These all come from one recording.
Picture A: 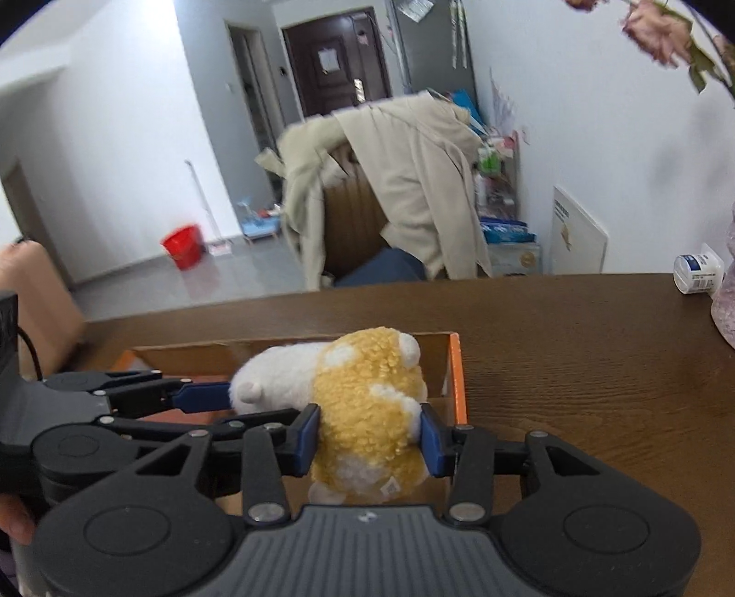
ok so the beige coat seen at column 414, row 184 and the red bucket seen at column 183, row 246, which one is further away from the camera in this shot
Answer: Probably the red bucket.
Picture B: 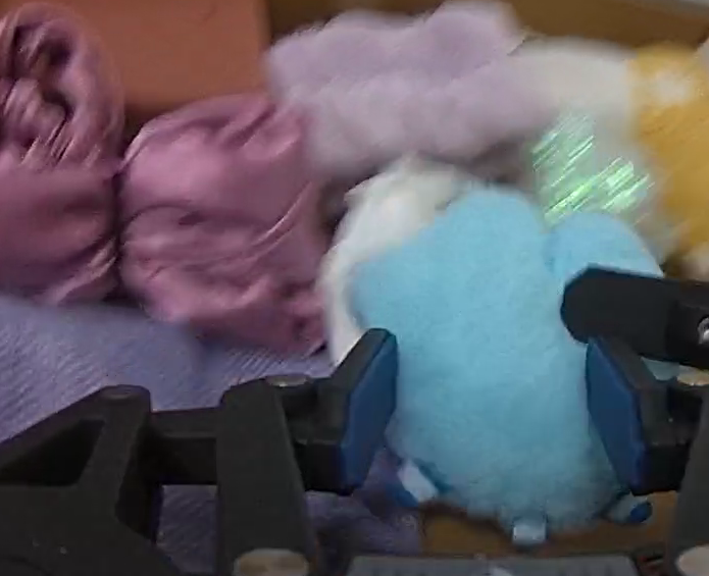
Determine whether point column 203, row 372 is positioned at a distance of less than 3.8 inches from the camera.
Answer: no
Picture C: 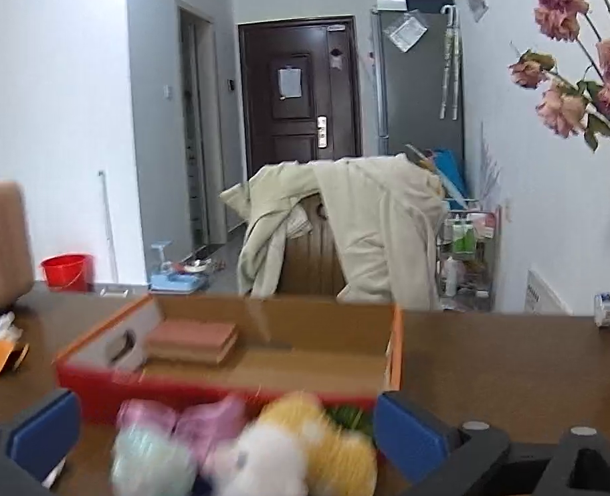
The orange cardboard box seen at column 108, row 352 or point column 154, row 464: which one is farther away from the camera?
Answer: The farther one is the orange cardboard box seen at column 108, row 352.
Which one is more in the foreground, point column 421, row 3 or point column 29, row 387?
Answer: Point column 29, row 387 is nearer.
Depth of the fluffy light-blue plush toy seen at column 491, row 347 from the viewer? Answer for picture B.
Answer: The camera is 6 inches from the fluffy light-blue plush toy seen at column 491, row 347.
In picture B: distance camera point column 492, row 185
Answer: I'd estimate 10 inches.
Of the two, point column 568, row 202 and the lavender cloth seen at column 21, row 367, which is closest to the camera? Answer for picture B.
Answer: Should be the lavender cloth seen at column 21, row 367.
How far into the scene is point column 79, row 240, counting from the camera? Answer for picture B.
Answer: Somewhere near 7 inches.
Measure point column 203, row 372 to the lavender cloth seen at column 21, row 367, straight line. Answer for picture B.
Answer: Approximately 2 inches.
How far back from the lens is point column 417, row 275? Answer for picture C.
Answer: Its depth is about 47 inches.
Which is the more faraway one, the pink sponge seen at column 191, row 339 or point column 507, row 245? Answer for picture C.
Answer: My answer is point column 507, row 245.
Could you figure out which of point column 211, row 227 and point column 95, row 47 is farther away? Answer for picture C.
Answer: Farther: point column 211, row 227
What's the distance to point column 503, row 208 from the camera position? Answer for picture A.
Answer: 64 inches.
